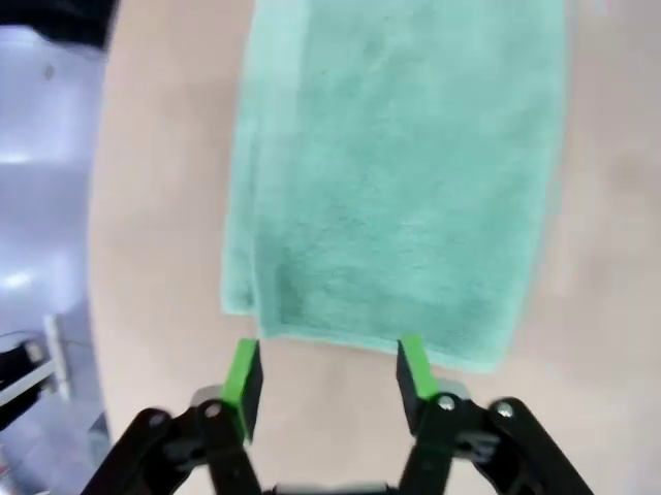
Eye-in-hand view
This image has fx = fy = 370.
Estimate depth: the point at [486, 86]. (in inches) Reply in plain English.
The camera is separated from the point at [486, 86] by 7.0 in.
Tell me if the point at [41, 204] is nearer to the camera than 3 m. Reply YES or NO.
YES
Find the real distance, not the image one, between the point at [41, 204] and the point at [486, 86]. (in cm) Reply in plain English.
The distance from the point at [41, 204] to the point at [486, 86] is 180.3 cm.
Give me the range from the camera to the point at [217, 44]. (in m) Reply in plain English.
Seen from the camera, the point at [217, 44] lies at a depth of 0.198 m.
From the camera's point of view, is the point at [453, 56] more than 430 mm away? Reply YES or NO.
NO
